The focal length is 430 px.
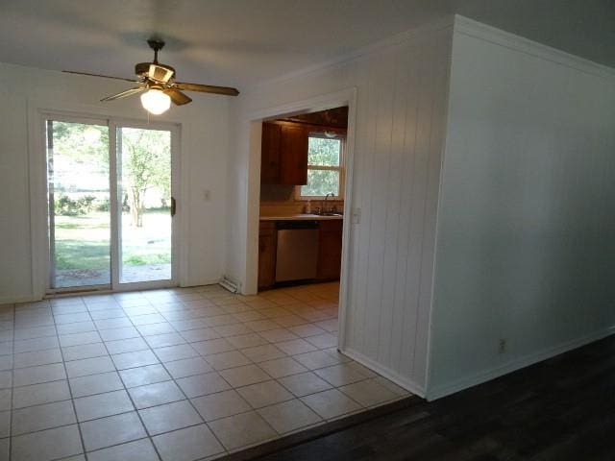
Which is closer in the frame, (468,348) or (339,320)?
(468,348)

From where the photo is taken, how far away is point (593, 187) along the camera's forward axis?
12.0 feet

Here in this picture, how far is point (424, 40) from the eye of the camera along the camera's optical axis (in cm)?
273

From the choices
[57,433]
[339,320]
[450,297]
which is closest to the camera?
[57,433]

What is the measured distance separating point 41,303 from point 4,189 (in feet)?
3.95

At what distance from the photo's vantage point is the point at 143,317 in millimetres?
4188

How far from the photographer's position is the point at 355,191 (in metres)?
3.31

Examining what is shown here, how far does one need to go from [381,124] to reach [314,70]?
3.39 feet

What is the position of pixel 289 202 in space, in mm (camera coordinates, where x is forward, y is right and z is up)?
(6059, -249, 396)

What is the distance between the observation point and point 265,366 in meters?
3.21

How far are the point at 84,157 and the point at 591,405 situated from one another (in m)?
5.07

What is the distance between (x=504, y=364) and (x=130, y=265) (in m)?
4.09

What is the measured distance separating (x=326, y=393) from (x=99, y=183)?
3.52 metres

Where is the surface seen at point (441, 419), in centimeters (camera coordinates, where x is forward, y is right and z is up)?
(256, 79, -111)

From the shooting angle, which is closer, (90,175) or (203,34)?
(203,34)

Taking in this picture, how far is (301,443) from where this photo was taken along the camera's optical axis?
7.53ft

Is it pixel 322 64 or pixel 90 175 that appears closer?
pixel 322 64

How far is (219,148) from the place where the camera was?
17.7 ft

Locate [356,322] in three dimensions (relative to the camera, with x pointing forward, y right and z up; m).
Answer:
(3.35, 0.38, -0.71)

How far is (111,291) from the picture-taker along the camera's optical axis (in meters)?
5.00

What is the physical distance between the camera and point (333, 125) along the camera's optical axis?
5969 millimetres

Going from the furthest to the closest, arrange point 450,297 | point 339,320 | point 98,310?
point 98,310 → point 339,320 → point 450,297

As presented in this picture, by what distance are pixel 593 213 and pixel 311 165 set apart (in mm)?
3565
